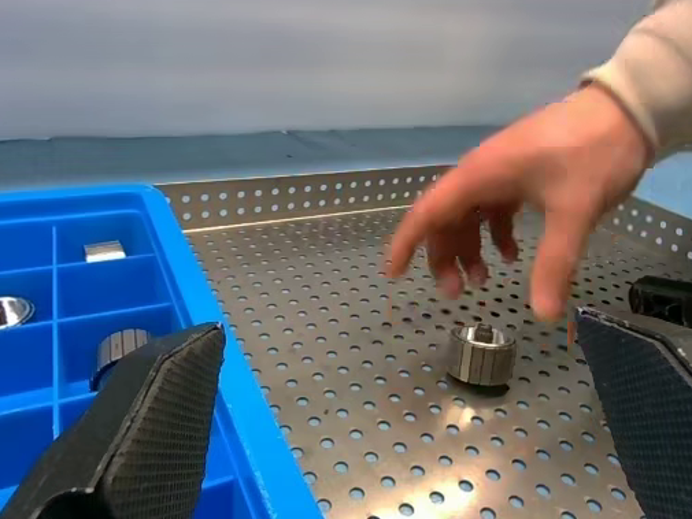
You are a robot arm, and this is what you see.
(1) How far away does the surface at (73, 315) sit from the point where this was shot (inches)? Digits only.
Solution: 11.2
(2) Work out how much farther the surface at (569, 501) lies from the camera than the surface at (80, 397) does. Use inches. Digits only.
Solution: 1.3
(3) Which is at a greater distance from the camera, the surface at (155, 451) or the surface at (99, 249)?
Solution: surface at (99, 249)
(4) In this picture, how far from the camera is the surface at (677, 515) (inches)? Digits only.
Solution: 2.9
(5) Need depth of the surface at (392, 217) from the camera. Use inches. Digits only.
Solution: 19.4
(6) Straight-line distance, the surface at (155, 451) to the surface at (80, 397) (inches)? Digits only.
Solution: 5.7
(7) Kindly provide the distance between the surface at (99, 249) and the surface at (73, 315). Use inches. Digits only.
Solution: 1.5
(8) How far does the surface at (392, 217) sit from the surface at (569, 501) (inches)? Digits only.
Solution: 12.0
